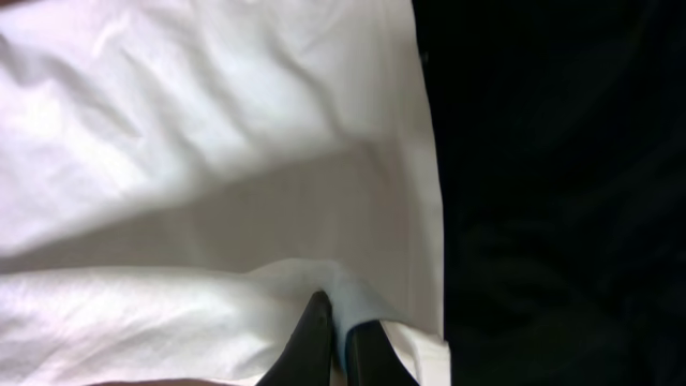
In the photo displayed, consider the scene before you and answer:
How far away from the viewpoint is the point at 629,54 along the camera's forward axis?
180 millimetres

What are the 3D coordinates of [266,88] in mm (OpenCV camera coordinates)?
(-49, -69, 233)

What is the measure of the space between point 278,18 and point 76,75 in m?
0.160

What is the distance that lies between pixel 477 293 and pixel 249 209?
0.149 m

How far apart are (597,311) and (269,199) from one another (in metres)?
0.197

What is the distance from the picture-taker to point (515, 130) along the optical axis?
0.193 metres

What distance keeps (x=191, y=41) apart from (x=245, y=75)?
50mm

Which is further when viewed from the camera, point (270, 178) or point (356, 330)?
point (270, 178)

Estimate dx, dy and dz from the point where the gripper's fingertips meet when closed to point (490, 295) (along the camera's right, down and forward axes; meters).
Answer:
(0.084, 0.023, 0.098)

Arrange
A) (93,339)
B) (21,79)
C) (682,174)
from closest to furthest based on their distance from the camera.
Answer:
(682,174), (93,339), (21,79)

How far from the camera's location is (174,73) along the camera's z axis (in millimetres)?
245

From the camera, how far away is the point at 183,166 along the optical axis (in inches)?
9.43

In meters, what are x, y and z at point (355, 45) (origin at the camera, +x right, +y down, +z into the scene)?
(0.010, -0.094, 0.225)

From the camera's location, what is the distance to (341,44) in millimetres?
226

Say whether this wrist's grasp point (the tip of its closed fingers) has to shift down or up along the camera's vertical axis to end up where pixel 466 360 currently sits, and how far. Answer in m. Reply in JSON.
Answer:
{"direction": "down", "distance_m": 0.061}

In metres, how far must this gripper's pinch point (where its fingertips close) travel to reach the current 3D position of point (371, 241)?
0.123

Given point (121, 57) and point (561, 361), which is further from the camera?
point (121, 57)

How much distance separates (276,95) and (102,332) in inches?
7.84

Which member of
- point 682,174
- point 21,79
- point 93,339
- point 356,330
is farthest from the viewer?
point 21,79

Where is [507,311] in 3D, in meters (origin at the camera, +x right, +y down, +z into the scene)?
(0.092, 0.066, 0.191)

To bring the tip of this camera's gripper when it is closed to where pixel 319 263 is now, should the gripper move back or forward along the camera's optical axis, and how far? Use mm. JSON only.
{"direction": "forward", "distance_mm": 125}

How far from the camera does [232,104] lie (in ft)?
0.775

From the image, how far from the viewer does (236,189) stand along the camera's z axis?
23.3 centimetres

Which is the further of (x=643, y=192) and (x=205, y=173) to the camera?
(x=205, y=173)

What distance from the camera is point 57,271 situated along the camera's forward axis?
0.245 metres

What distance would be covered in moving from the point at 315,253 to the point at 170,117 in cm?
14.0

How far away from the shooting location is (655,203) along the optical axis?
17.9 centimetres
